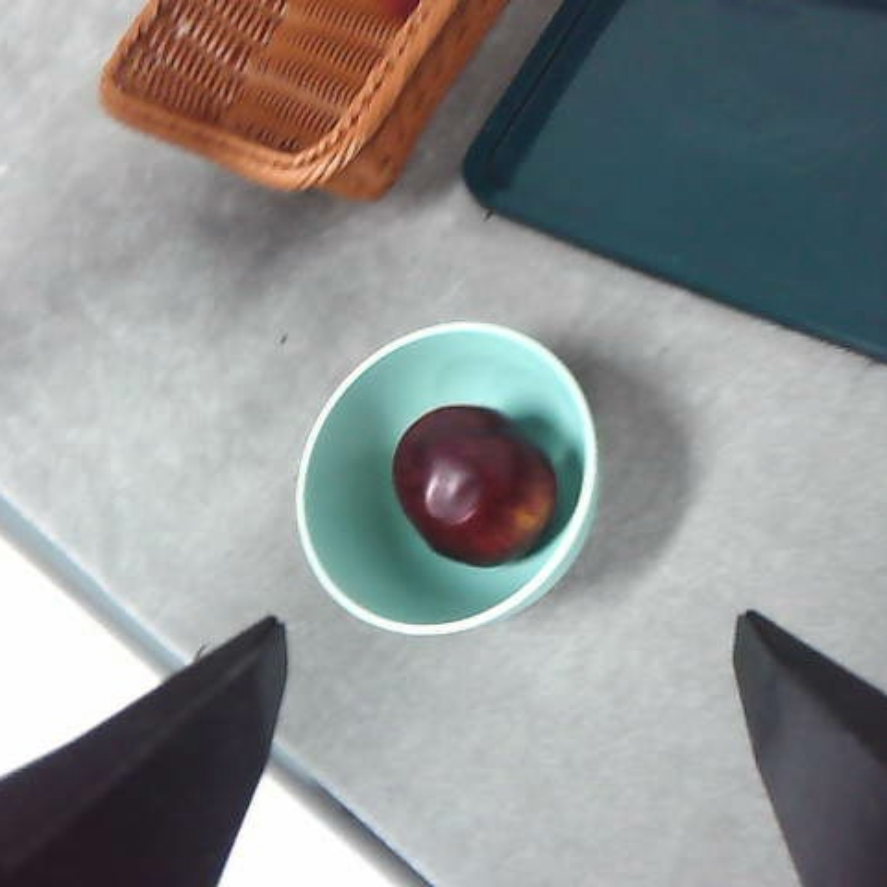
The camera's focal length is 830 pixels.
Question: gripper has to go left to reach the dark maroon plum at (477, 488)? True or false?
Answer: true

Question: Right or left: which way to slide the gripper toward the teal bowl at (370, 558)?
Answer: left

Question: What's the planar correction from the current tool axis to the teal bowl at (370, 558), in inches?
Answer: left: 2.2 inches, down: 3.7 inches

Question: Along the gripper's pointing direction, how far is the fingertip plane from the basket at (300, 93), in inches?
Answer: approx. 16.0 inches

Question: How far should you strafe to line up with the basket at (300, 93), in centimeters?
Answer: left: 11.8 centimeters

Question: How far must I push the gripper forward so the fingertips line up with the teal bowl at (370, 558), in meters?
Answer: approx. 0.192 meters

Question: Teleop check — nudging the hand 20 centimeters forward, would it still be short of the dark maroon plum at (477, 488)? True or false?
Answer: false

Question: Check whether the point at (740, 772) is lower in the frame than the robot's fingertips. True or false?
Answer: true

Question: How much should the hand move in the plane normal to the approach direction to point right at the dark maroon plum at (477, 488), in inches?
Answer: left: 0.5 inches, down: 2.0 inches

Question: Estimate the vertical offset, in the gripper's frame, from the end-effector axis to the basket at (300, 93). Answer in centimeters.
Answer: up: 8.4 centimeters

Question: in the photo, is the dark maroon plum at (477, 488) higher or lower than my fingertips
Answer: higher

